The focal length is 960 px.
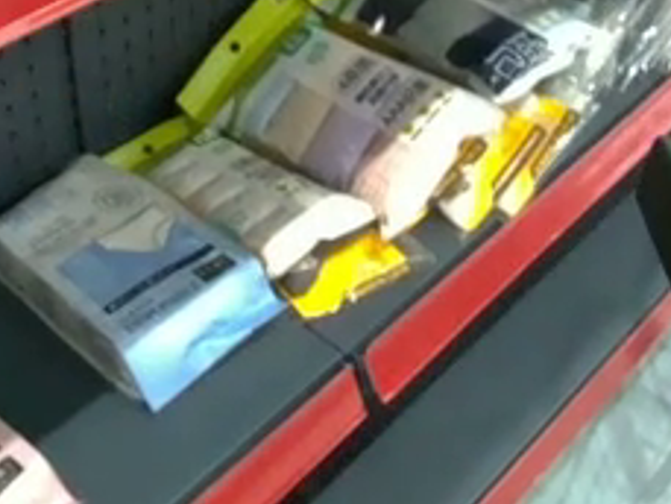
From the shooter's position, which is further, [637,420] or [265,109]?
[637,420]

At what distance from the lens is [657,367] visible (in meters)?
1.292

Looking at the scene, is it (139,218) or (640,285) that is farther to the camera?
(640,285)

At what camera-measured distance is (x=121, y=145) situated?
0.800m

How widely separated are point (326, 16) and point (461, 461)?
480mm

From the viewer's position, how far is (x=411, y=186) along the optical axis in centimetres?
71.1

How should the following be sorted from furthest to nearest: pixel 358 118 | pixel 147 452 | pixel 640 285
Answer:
1. pixel 640 285
2. pixel 358 118
3. pixel 147 452

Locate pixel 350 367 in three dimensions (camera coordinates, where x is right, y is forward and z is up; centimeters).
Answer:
(0.6, 65.4, -7.7)

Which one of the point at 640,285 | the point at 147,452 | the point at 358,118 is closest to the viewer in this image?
the point at 147,452

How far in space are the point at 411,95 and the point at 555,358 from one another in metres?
0.484

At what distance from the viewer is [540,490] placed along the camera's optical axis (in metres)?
1.149

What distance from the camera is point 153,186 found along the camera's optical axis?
702mm

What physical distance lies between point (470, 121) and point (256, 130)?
0.169 metres

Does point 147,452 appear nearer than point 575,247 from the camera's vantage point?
Yes

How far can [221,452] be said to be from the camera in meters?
0.594

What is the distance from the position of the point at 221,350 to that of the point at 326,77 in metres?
0.250

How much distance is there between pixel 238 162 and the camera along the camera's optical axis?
0.734m

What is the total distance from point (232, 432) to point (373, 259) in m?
0.172

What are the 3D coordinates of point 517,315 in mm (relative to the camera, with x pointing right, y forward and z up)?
(201, 1147, -72)

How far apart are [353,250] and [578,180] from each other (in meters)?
0.214

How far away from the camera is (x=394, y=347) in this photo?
2.220 ft

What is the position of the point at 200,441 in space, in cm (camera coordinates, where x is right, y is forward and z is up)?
(-8.6, 59.6, -11.7)

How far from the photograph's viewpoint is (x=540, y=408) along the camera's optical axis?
1.071m
